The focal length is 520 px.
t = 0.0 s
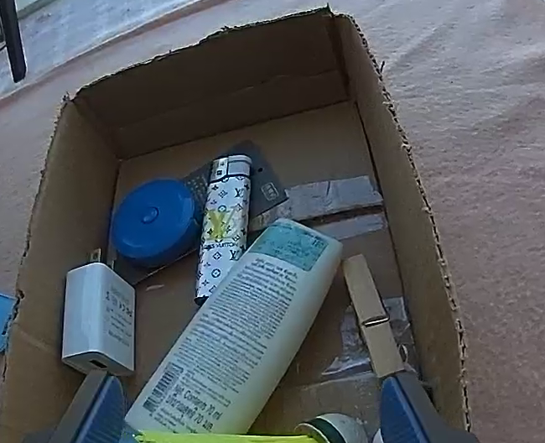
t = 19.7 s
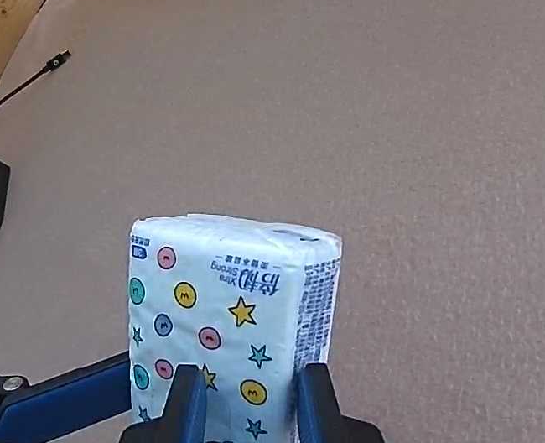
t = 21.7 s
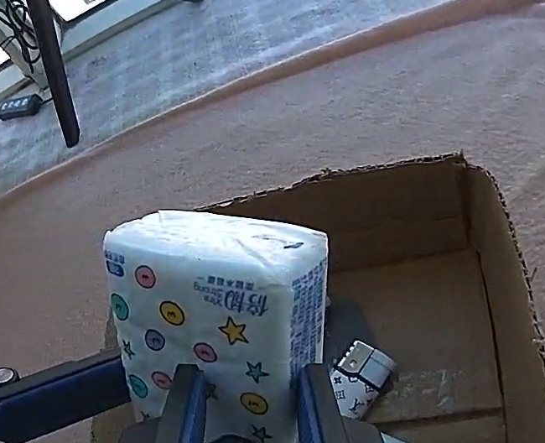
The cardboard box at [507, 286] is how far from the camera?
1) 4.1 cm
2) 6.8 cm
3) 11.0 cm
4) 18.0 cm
4
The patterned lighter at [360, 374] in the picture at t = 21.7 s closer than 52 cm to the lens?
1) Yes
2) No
1
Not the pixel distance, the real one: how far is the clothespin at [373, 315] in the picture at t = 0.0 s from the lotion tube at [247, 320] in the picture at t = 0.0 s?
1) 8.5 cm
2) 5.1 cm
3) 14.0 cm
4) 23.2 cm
2
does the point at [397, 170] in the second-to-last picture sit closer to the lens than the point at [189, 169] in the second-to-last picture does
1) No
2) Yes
2
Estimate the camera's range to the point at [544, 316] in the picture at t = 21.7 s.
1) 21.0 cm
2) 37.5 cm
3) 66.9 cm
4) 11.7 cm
1
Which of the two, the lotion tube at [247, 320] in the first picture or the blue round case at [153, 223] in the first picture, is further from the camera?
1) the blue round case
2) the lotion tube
1
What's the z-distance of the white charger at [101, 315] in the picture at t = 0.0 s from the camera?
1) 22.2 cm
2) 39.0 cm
1
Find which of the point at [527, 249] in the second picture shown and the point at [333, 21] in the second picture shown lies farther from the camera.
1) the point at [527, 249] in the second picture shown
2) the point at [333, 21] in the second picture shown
2
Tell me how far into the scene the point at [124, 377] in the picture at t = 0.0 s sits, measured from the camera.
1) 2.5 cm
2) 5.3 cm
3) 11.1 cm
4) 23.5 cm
4
